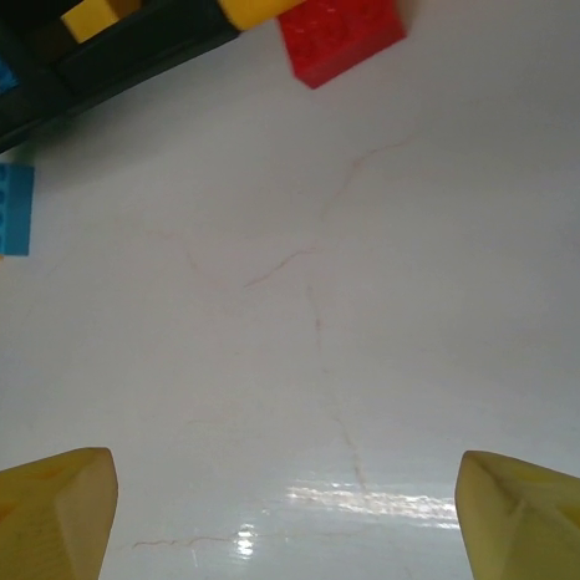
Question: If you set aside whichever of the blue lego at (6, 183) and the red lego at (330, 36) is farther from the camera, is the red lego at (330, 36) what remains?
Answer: yes

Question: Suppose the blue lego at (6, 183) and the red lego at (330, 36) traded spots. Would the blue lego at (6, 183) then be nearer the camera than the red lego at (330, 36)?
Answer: yes

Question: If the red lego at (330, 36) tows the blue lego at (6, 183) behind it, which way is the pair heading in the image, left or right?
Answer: right

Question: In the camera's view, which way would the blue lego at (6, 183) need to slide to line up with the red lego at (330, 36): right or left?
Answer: right

